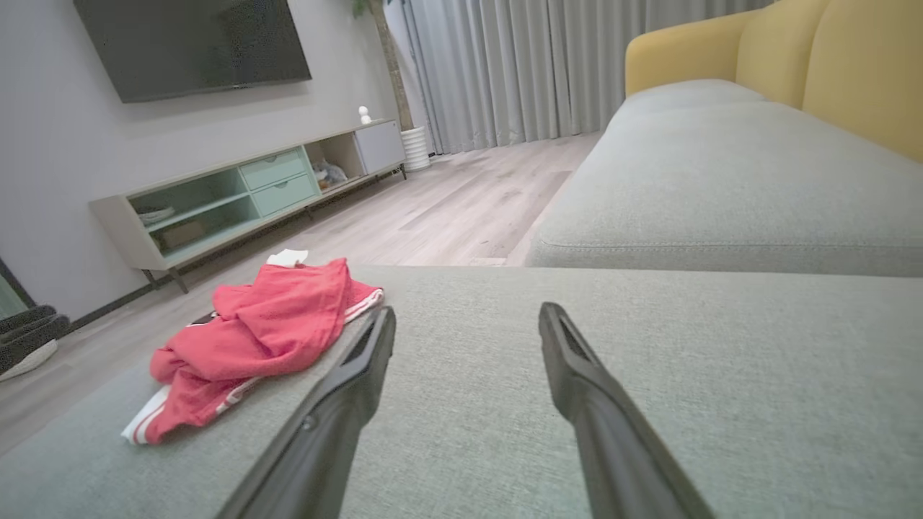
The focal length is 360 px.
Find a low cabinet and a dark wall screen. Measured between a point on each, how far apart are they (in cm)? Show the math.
Low cabinet: pixel (238, 194), depth ≈ 196.3 cm
Dark wall screen: pixel (195, 43), depth ≈ 187.7 cm
Difference across the image ≈ 84.7 cm
Depth difference = 196.3 - 187.7 = 8.6 cm
Straight-line distance = √(difference across the image² + depth difference²) = √(84.7² + 8.6²) = 85.1 cm
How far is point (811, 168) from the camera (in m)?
0.48
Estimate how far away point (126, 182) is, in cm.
173.4
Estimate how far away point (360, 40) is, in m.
3.03
